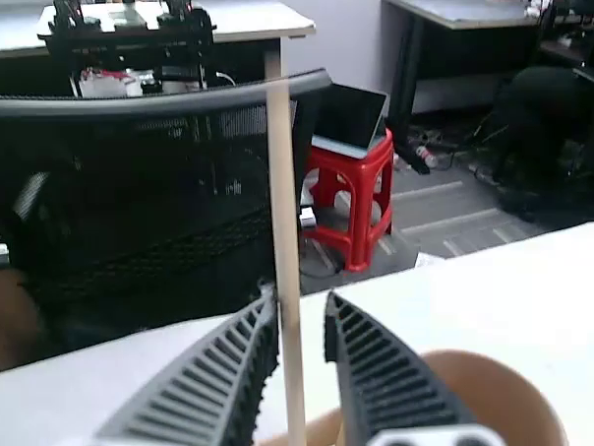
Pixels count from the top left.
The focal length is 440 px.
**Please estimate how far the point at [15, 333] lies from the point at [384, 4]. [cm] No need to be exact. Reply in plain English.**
Roughly 187 centimetres in a straight line.

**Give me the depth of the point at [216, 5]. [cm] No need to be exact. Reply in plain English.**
It's 166 centimetres away.

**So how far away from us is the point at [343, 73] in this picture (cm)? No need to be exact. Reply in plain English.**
Looks like 209 centimetres.

